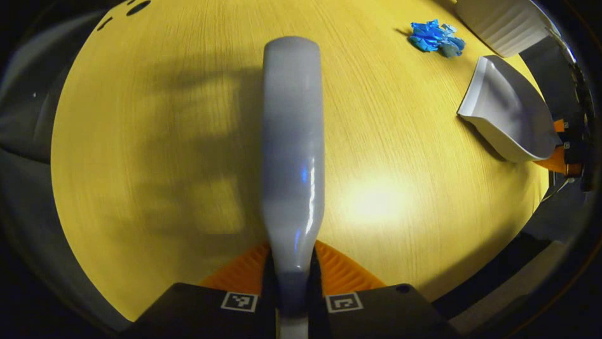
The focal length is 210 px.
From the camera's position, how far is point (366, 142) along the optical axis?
159 mm

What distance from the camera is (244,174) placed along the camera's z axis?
0.149 metres

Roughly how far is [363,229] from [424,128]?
0.120 m

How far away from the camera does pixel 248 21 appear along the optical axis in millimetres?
163

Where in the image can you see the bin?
[500,14]

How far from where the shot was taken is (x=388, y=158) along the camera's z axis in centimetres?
16.0

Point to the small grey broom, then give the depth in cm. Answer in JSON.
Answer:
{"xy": [293, 154], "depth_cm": 10.0}

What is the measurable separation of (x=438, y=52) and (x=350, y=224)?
0.875 feet

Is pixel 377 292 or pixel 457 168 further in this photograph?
pixel 457 168

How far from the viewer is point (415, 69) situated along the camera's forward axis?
0.172 metres

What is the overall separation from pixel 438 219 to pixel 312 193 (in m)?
0.146

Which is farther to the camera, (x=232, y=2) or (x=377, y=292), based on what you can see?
(x=232, y=2)

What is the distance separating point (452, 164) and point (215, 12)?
1.107 feet

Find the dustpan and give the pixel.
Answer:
(507, 110)

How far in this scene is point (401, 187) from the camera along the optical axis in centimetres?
15.8

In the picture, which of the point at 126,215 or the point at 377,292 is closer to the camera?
the point at 377,292

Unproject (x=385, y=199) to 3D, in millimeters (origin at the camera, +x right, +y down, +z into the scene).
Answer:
(70, 29, 156)

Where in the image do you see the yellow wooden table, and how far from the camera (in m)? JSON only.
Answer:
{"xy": [154, 128], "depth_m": 0.145}

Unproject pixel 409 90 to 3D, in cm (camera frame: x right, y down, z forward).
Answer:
(11.0, -8.6, 16.8)

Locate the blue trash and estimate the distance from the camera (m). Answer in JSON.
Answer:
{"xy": [435, 37], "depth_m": 0.160}

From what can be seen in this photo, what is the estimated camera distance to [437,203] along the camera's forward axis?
160mm

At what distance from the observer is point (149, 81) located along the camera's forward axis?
0.148 m
